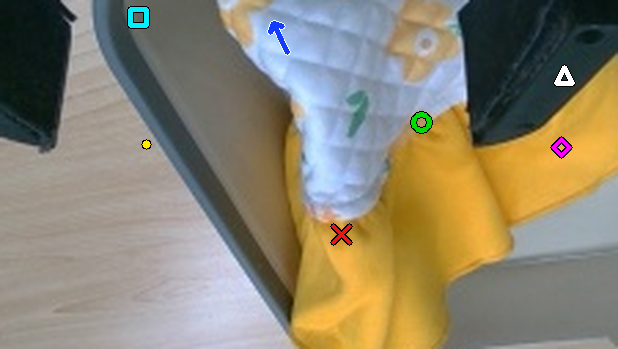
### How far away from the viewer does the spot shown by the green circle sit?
22.2 cm

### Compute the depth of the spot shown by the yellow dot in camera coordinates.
31.9 cm

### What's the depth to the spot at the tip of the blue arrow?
17.1 cm

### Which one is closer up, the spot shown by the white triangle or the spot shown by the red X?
the spot shown by the white triangle

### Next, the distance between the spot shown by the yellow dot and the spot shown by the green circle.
16.0 cm

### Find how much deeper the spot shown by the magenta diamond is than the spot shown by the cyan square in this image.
6.3 cm

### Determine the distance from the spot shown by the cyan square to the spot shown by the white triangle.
14.0 cm

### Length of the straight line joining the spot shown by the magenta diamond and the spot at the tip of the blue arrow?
13.9 cm

